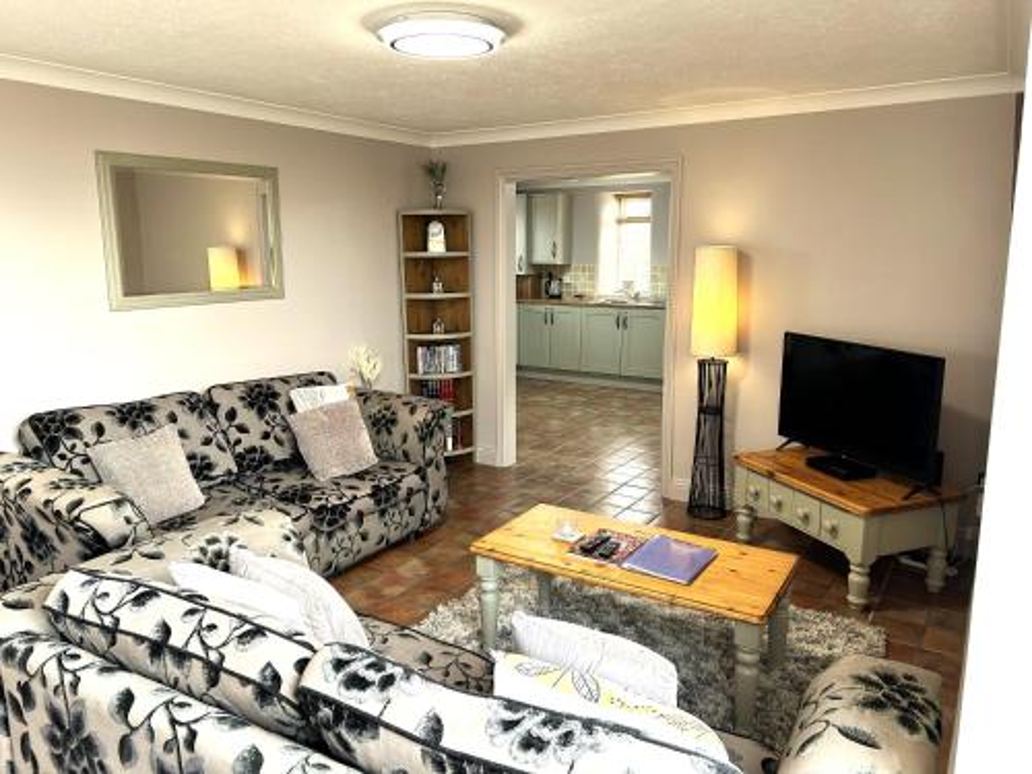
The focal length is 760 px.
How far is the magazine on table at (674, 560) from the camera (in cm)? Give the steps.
Opposite edges: (621, 566), (715, 552)
Real size ~ 33.5 cm
Size in the image = sqrt((715 - 621)**2 + (566 - 552)**2) = 95 px
Distance from the camera = focal length * real size / size in the image = 760 * 33.5 / 95 = 268.0 cm
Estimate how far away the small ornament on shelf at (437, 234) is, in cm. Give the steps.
Opposite edges: (436, 220), (436, 253)
Real size ~ 22.8 cm
Size in the image = 253 - 220 = 33 px
Distance from the camera = focal length * real size / size in the image = 760 * 22.8 / 33 = 525.1 cm
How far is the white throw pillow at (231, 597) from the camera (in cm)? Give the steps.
Opposite edges: (168, 569), (308, 621)
Real size ~ 36.0 cm
Size in the image = sqrt((308 - 168)**2 + (621 - 569)**2) = 149 px
Distance from the camera = focal length * real size / size in the image = 760 * 36.0 / 149 = 183.6 cm
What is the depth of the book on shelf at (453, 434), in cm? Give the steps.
Opposite edges: (453, 415), (455, 452)
Real size ~ 26.9 cm
Size in the image = sqrt((455 - 453)**2 + (452 - 415)**2) = 37 px
Distance from the camera = focal length * real size / size in the image = 760 * 26.9 / 37 = 552.5 cm
